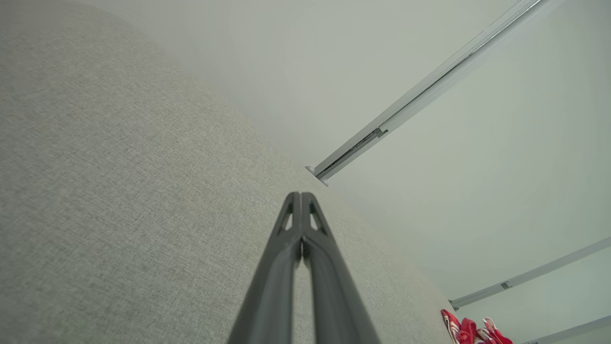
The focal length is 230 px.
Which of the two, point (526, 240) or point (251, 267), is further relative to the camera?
point (526, 240)

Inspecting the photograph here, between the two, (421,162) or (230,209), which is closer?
(230,209)

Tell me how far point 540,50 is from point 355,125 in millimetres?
518

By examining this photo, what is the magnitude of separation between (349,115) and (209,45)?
0.445 m

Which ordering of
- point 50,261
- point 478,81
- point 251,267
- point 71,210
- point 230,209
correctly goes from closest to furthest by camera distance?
point 50,261
point 71,210
point 251,267
point 230,209
point 478,81

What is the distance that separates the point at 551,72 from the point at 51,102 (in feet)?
3.320

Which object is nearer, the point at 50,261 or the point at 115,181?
the point at 50,261

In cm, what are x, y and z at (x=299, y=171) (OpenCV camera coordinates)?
(-1.3, -1.9, 43.7)

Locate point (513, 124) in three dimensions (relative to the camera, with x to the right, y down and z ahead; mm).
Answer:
(641, -174, 703)

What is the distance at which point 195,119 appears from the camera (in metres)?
0.296

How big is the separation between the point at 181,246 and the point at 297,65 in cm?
60.8

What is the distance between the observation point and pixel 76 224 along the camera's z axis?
5.67 inches

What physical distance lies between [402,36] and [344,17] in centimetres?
15.8

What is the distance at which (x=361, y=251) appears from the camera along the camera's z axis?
0.401 m

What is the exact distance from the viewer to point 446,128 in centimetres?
72.8

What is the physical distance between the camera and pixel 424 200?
34.76 inches

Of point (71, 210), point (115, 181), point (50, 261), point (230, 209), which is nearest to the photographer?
point (50, 261)

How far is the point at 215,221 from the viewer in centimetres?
22.0

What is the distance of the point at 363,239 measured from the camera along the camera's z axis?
0.446 metres

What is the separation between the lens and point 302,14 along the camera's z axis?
0.587 m

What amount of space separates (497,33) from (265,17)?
0.598 m

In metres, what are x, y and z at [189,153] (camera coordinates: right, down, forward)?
(-0.125, -0.030, 0.249)

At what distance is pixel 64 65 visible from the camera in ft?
0.680
